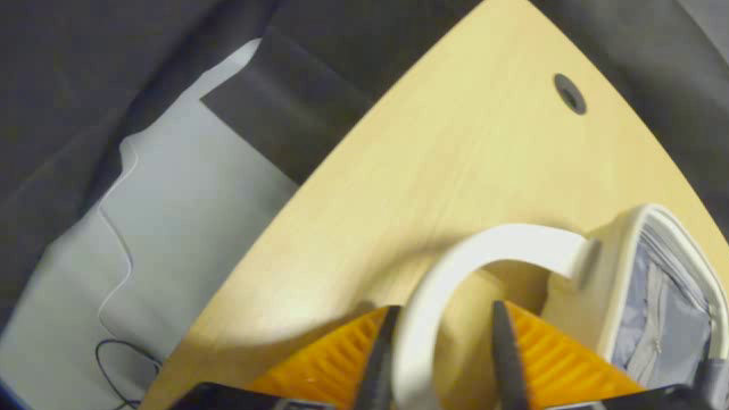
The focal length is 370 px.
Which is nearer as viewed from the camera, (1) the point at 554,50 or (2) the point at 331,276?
(2) the point at 331,276

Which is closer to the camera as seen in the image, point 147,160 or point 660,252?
point 660,252

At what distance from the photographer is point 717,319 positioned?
20.6cm

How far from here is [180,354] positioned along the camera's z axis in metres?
0.131

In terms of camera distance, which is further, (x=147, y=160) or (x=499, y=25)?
(x=147, y=160)

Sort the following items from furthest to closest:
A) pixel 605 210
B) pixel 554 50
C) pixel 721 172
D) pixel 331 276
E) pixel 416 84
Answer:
1. pixel 721 172
2. pixel 554 50
3. pixel 605 210
4. pixel 416 84
5. pixel 331 276

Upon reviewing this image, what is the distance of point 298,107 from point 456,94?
33.57 inches

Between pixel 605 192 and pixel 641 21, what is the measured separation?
0.510 meters

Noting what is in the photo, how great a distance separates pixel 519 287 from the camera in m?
0.211

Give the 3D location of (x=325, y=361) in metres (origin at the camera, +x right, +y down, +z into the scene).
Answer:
(-0.015, 0.058, 0.109)

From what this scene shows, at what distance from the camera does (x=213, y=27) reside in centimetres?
67.0

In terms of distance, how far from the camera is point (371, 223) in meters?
0.195

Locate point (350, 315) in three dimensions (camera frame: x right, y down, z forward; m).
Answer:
(-0.009, 0.060, 0.169)

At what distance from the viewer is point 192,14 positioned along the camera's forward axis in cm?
56.8

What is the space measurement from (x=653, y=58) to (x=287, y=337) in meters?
0.807

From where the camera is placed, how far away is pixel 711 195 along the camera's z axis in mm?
600

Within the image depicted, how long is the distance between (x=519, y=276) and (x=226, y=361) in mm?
178

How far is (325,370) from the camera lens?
0.104m

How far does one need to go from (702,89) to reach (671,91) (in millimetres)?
76

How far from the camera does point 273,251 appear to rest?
0.167 meters

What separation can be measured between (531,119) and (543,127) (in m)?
0.016

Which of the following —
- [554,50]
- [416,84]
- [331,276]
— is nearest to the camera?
[331,276]

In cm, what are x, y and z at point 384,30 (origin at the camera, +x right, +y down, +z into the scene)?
(3.1, -47.8, 79.0)
